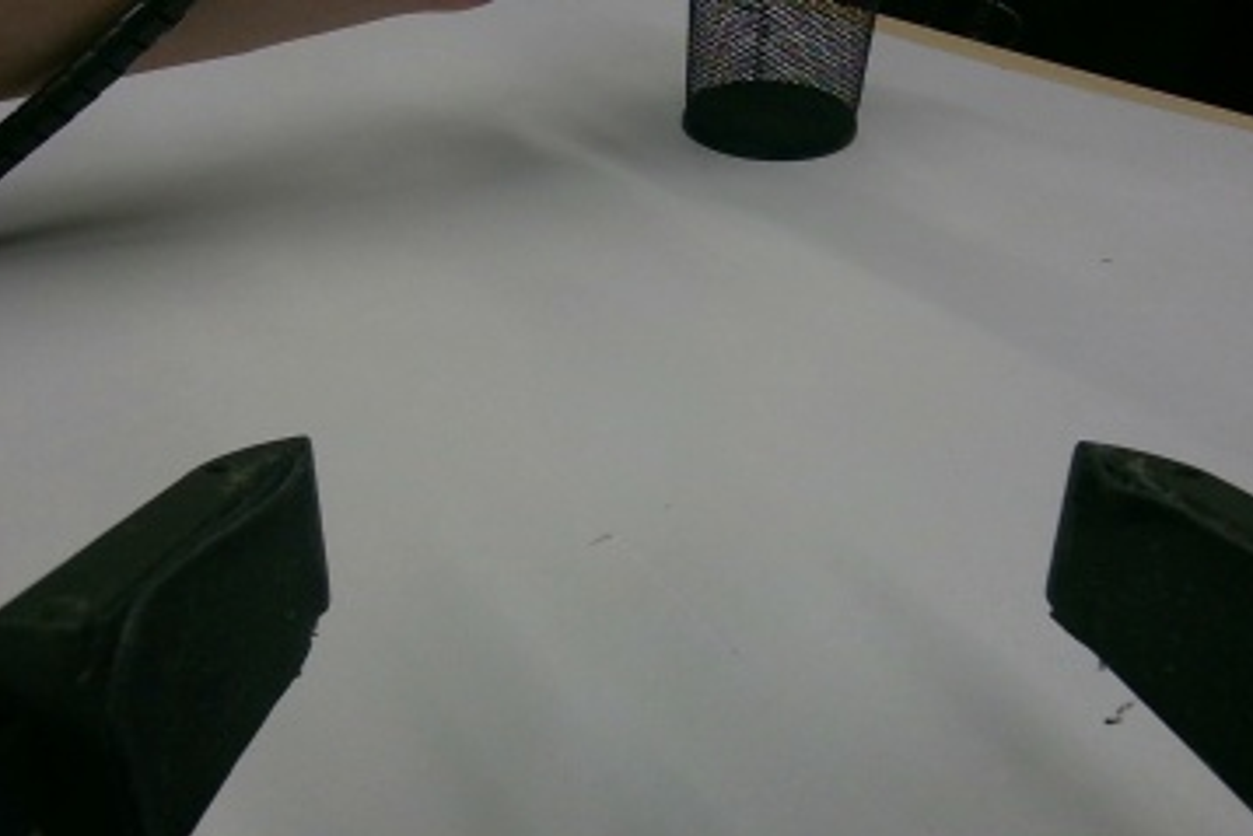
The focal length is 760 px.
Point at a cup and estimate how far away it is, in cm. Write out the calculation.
Position in the image: (778, 50)
Edges: (687, 80), (862, 80)
Span in the image = 862 − 687 = 175 px
Real span ≈ 7.6 cm
Distance = focal length × real span / span in the image = 760 × 7.6 / 175 = 33.0 cm
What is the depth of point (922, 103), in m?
0.385
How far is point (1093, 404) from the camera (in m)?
0.219
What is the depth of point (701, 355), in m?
0.238
